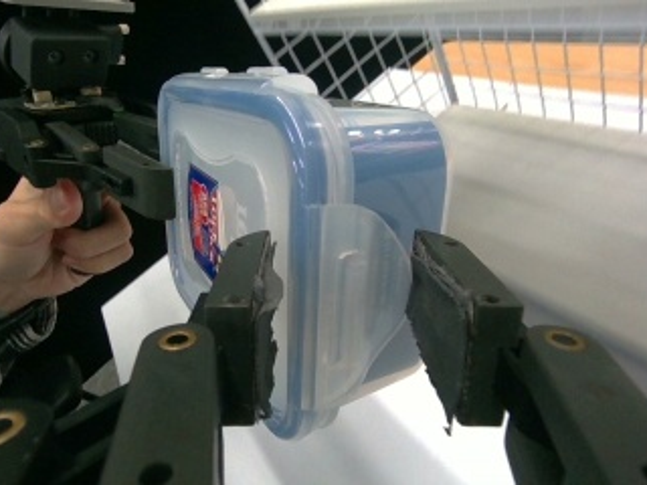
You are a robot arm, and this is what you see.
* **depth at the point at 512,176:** 354 millimeters
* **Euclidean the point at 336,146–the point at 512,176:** 297 millimeters
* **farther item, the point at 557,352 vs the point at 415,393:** the point at 415,393
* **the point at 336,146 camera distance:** 97 millimeters
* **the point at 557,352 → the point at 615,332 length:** 215 millimeters
